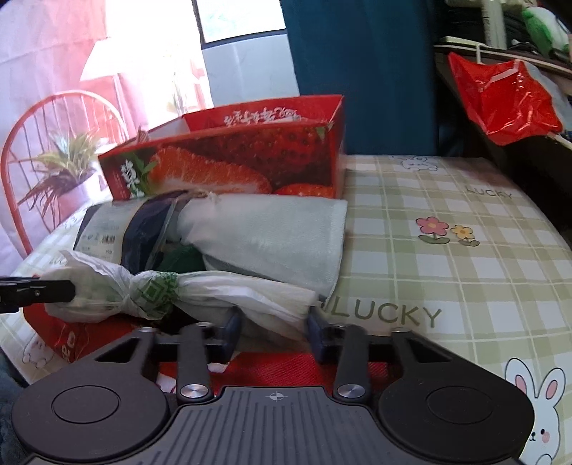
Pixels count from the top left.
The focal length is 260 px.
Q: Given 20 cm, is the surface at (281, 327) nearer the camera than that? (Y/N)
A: Y.
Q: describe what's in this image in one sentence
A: A black gripper in the foreground faces a table with a checked cloth, holding crumpled white and red plastic-looking items and a red box with strawberry pictures, with a window and a blue curtain behind.
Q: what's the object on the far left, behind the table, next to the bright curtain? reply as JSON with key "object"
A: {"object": "potted plant"}
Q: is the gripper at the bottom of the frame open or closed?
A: Open
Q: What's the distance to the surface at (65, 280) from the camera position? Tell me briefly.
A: Roughly 15 cm.
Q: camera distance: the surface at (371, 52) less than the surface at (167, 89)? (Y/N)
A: Y.
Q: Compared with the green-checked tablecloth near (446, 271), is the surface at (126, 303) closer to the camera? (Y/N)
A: Y.
